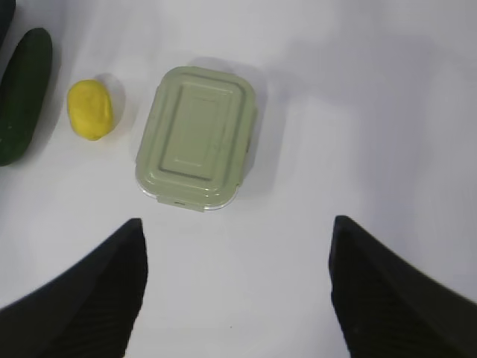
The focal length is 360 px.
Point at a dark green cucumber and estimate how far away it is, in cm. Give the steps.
Pixel: (24, 85)
Edge pixels: (2, 165), (38, 28)
Size in pixels = sqrt((38 - 2)^2 + (165 - 28)^2) = 142 px
Real size: about 16.8 cm
Distance from the camera = focal length * real size / size in pixels = 360 * 16.8 / 142 = 42.6 cm
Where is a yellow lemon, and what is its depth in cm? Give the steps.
Pixel: (90, 107)
Edge pixels: (90, 80), (90, 139)
Size in pixels = 139 - 80 = 59 px
Real size: about 6.6 cm
Distance from the camera = focal length * real size / size in pixels = 360 * 6.6 / 59 = 40.3 cm
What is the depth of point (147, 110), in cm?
43.5
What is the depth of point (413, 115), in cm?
42.4
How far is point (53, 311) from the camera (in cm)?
7.0
